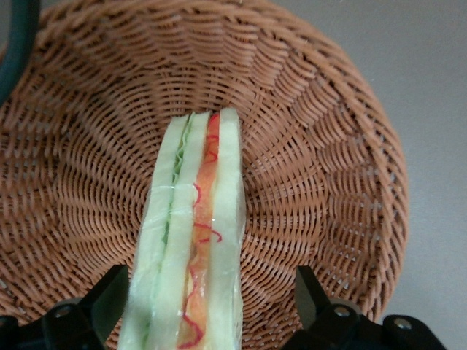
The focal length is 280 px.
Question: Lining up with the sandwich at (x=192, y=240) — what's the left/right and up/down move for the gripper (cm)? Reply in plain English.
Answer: 0.9 cm to the left and 2.6 cm up to line up with the sandwich at (x=192, y=240).

